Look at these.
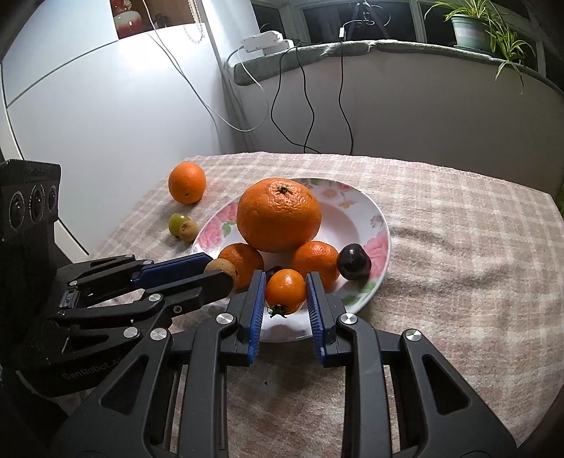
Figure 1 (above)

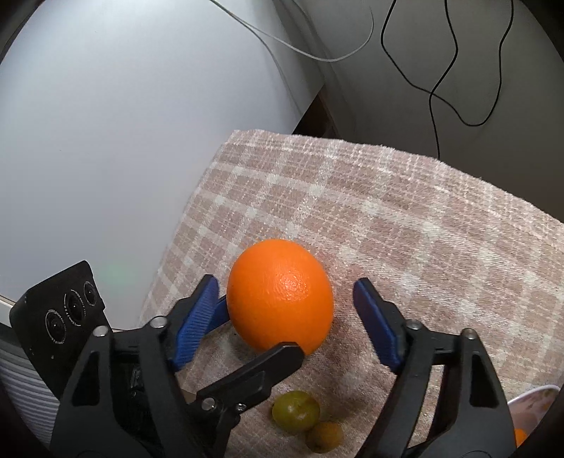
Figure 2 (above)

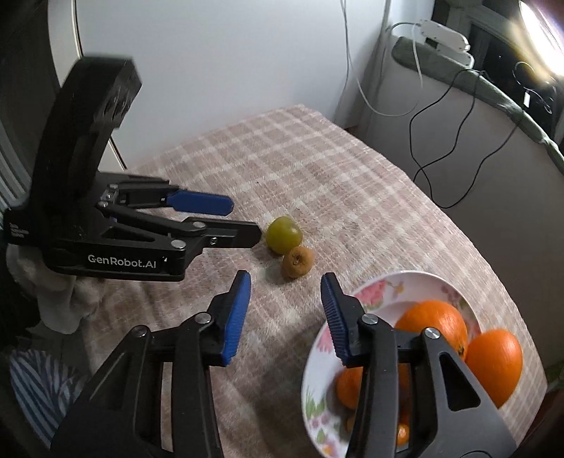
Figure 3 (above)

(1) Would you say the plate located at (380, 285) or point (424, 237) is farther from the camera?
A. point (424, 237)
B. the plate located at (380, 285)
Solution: A
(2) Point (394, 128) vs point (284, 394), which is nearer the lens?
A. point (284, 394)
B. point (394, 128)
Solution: A
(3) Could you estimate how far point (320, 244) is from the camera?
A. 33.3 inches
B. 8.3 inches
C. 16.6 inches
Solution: B
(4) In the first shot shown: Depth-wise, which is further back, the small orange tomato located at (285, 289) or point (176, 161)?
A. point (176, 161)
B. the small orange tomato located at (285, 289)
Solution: A
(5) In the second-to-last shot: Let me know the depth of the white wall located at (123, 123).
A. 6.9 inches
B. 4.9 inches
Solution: A
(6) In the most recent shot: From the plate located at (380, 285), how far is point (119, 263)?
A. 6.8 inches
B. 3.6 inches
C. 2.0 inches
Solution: A
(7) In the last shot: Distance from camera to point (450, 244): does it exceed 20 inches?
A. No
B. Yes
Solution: A
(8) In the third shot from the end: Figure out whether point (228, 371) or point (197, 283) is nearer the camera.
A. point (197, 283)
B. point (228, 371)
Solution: A
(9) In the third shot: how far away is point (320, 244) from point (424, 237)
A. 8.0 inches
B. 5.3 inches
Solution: B
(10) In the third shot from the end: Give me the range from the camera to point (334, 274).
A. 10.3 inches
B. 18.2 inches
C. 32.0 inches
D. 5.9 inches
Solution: D
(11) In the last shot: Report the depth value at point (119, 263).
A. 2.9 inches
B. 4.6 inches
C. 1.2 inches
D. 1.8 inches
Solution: A
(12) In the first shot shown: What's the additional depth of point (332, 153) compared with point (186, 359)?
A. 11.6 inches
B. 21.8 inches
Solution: B
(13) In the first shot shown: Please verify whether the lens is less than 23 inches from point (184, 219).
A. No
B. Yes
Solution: B
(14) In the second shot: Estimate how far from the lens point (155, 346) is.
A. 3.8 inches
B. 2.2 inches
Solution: B
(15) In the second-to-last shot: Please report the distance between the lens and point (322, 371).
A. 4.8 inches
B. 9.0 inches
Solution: A
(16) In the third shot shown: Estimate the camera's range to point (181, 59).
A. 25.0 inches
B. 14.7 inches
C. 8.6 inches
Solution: C
